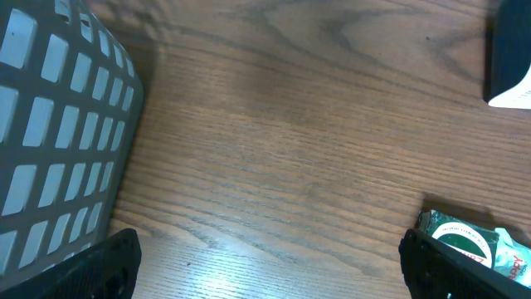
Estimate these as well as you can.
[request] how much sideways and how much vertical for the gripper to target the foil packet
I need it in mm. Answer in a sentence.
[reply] To face the foil packet head-on, the hand should translate 202 millimeters to the right and 113 millimeters down.
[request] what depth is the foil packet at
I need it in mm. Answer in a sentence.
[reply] The z-distance from the camera to the foil packet is 244 millimeters.
